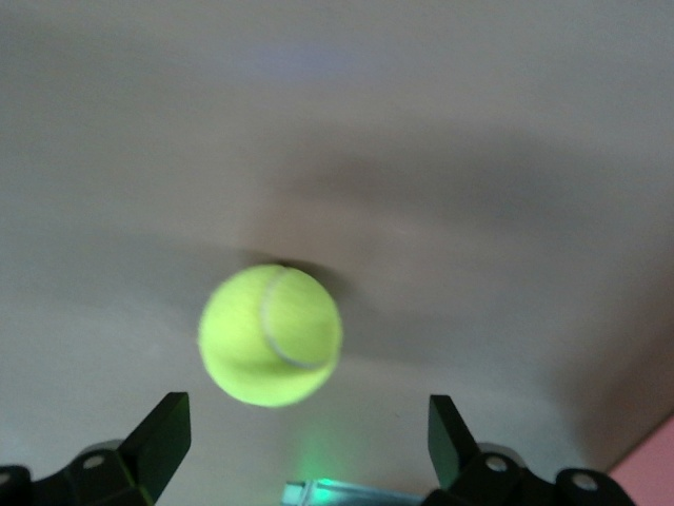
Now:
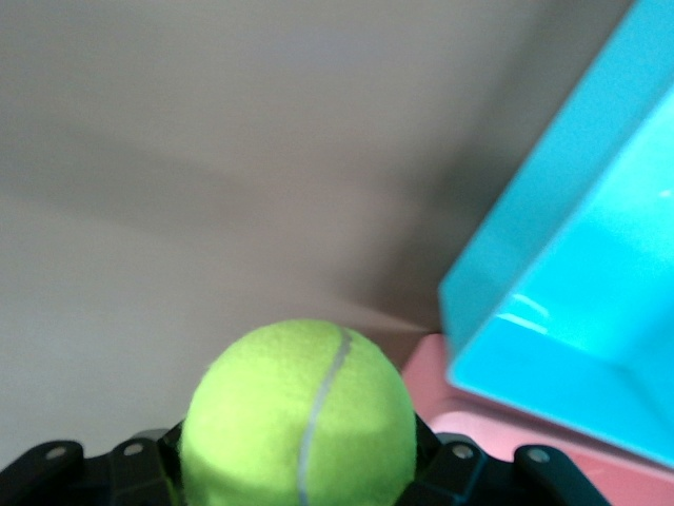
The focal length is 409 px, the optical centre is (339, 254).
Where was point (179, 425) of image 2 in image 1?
on the gripper
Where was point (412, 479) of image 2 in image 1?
on the gripper
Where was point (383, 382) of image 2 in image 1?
moved
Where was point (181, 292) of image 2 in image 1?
[461, 78]
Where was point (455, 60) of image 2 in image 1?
out of view
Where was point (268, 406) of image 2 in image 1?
moved
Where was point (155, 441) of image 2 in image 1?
on the gripper
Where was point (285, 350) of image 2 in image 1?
moved
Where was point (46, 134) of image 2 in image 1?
out of view
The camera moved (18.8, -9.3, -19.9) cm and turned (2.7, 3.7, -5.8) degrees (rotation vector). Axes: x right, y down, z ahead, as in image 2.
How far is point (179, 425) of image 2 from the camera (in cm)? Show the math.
Match in image 1: it moves with the camera, so can't triangulate
Estimated depth ~ 11.8 cm
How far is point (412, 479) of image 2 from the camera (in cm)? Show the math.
Match in image 1: it moves with the camera, so can't triangulate
Estimated depth ~ 10.1 cm
